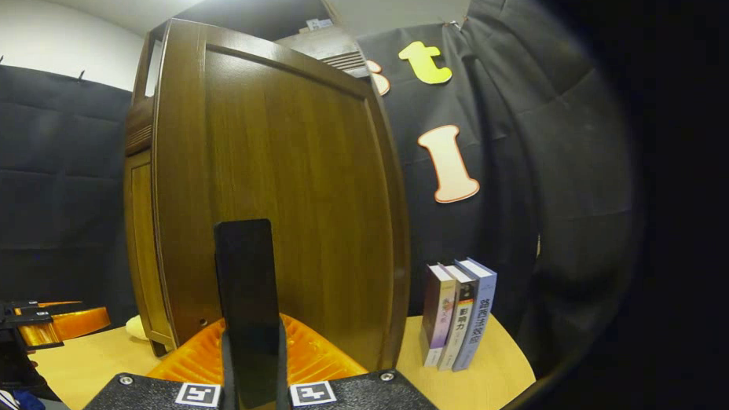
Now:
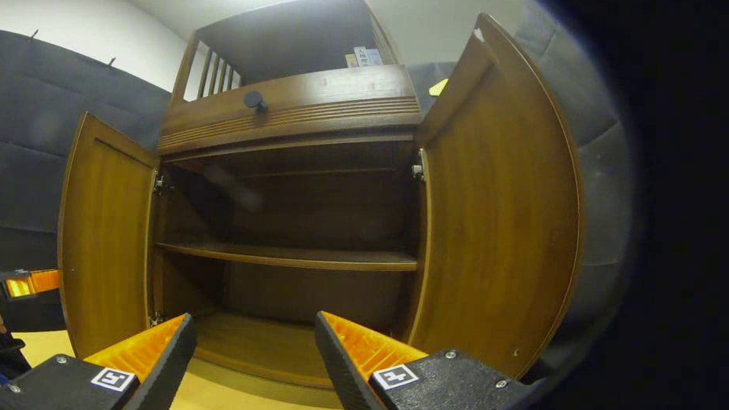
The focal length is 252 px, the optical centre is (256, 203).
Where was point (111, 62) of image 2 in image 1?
[81, 75]
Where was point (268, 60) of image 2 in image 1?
hidden
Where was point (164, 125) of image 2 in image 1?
[129, 124]
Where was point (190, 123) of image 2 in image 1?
[150, 118]
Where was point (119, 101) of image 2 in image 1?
[94, 112]
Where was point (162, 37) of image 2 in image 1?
[128, 43]
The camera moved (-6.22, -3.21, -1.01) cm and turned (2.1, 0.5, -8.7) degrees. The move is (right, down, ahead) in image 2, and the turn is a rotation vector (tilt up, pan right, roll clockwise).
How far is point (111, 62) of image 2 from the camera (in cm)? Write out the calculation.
Match in image 1: (81, 75)
Lens distortion: too large to triangulate
Depth by eye ~ 111.5 cm
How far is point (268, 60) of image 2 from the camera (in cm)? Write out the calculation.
Match in image 1: hidden, so can't triangulate
Depth by eye ~ 82.3 cm
